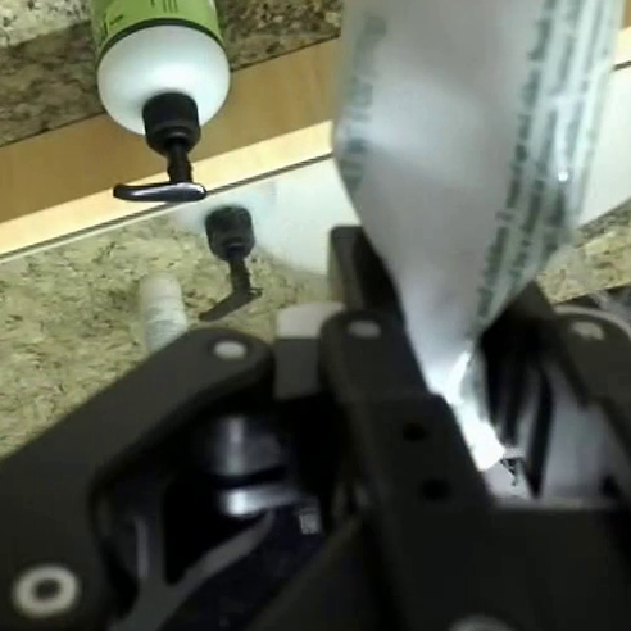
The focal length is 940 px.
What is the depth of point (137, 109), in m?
0.475
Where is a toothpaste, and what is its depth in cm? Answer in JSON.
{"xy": [484, 10], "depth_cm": 11.4}
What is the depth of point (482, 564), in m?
0.076
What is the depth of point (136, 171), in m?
0.508
